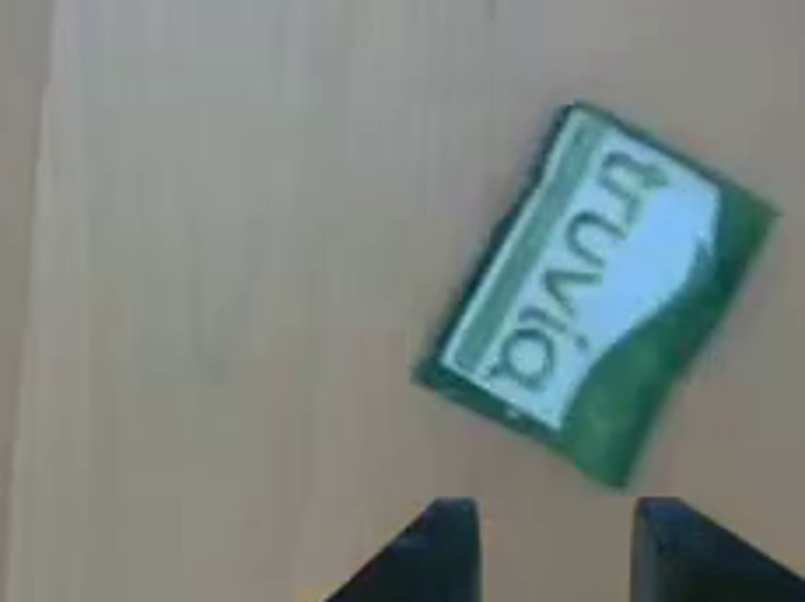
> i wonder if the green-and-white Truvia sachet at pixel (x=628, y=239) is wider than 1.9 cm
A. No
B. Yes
B
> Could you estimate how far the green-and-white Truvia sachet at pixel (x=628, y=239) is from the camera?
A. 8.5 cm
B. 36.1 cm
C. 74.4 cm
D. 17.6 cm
D
